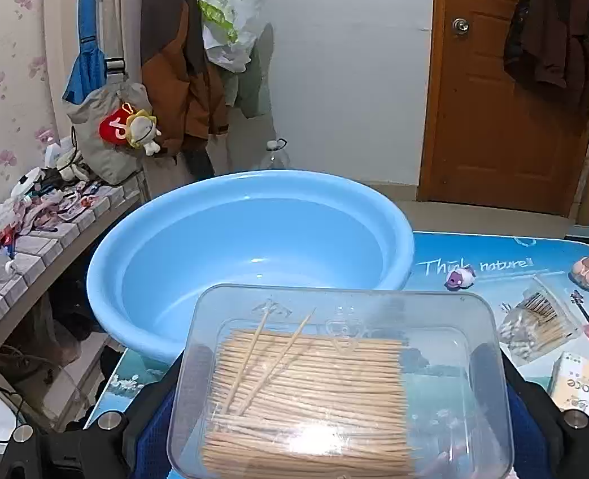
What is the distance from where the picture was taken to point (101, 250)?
26.0 cm

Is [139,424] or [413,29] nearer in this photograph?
[139,424]

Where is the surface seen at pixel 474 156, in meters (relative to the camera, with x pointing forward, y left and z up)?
(1.497, -0.862, 0.412)

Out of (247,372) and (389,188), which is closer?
(247,372)

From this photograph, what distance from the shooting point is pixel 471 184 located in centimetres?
157.3

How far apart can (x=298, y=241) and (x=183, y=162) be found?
1098 millimetres

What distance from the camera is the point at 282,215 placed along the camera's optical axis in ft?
1.208

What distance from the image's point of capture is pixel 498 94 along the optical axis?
1307 mm

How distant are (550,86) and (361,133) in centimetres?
94.1

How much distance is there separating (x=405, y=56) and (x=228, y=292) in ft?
5.189

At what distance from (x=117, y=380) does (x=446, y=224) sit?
1523mm

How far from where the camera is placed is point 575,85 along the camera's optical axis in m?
1.007

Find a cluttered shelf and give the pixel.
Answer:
(26, 252)

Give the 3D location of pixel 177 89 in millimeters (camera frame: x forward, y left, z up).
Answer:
(970, 376, 461)

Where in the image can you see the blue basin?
(252, 257)

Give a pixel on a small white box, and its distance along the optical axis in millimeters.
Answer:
(576, 382), 185 millimeters

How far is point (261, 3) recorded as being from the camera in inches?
42.58

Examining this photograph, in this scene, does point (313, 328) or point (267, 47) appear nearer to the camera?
point (313, 328)

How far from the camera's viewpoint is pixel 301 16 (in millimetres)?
1347

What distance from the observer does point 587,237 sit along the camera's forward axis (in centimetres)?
112.0
